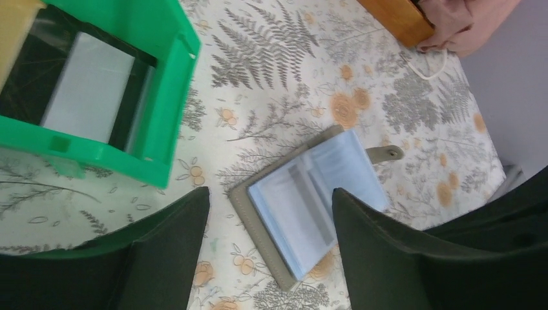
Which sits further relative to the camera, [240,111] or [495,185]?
[495,185]

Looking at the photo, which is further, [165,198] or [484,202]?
[484,202]

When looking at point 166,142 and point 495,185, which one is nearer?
point 166,142

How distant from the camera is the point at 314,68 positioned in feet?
1.071

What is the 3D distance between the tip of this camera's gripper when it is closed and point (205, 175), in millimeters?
101

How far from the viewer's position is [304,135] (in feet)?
0.978

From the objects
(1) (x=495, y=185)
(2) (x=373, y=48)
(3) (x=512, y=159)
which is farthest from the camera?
(3) (x=512, y=159)

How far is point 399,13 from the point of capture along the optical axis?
0.396 meters

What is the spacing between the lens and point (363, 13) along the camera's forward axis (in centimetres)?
40.3

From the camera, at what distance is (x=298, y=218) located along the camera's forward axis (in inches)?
10.46

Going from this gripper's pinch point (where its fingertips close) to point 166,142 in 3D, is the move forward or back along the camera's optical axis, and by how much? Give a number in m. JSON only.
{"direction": "forward", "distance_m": 0.038}

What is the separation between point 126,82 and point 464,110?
0.556m

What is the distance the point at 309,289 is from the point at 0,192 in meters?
0.243

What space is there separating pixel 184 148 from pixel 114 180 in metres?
0.056

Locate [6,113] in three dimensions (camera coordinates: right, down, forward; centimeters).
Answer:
(-16.4, -2.7, 16.8)

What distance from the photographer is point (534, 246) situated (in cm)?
13.5

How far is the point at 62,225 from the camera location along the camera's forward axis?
0.580ft

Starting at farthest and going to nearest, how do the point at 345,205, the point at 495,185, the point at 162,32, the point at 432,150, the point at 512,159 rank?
1. the point at 512,159
2. the point at 495,185
3. the point at 432,150
4. the point at 162,32
5. the point at 345,205

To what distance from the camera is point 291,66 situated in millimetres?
307

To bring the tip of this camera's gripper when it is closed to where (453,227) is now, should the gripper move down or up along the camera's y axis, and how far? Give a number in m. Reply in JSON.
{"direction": "down", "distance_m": 0.025}

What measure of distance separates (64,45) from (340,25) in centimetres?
30.9

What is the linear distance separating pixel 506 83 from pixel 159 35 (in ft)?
2.066

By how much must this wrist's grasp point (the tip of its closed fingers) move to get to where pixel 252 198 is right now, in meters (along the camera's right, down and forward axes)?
(-0.018, 0.016, 0.091)

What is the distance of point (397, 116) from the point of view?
0.393 m

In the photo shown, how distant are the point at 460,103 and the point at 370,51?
0.243m

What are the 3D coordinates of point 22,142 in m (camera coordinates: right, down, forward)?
(-0.107, -0.007, 0.116)

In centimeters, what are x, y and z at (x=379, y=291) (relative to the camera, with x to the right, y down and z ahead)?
(3.3, 4.2, 8.7)
